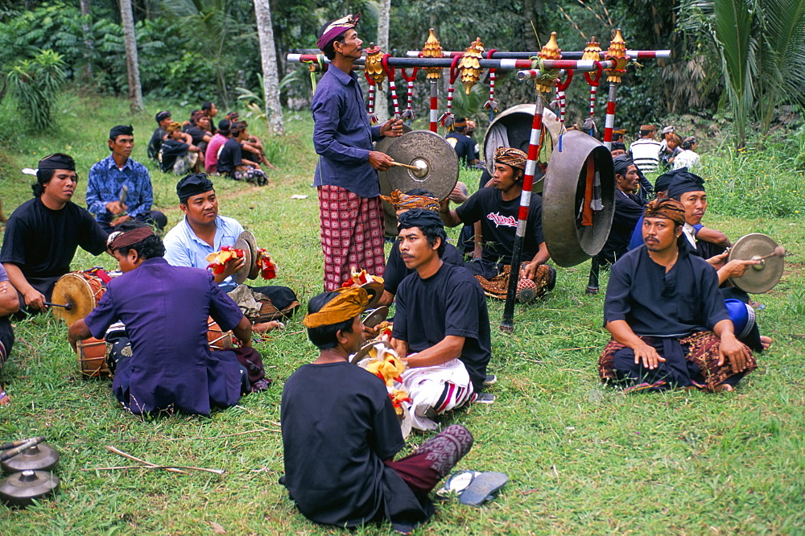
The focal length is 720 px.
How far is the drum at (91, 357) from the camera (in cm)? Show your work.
Edge pixels: (92, 337), (92, 377)
Physical size ≈ 27.9 cm
Apparent size = 377 - 337 = 40 px
Depth = focal length × physical size / apparent size = 720 × 27.9 / 40 = 502.2 cm
